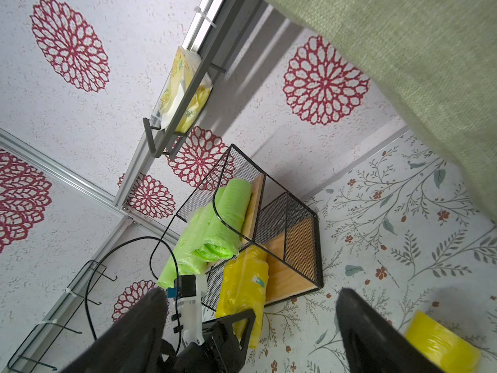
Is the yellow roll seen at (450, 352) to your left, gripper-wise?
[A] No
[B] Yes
A

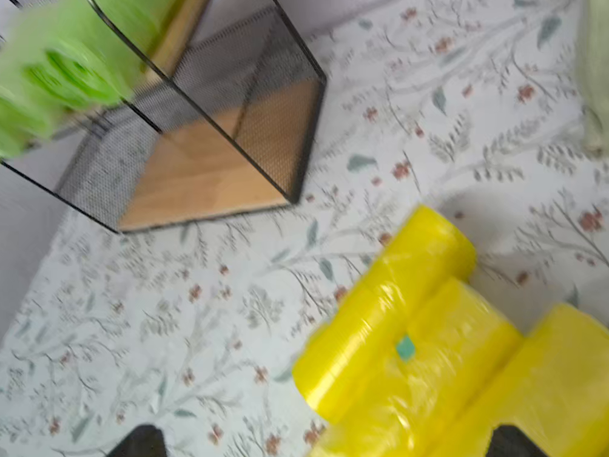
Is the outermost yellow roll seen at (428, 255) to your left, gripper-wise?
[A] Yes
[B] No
B

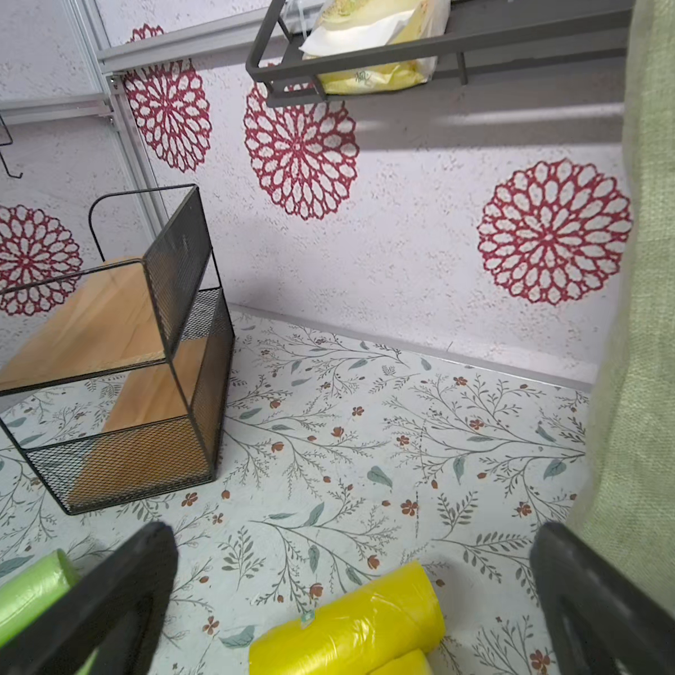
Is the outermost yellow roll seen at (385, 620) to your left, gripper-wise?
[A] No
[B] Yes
A

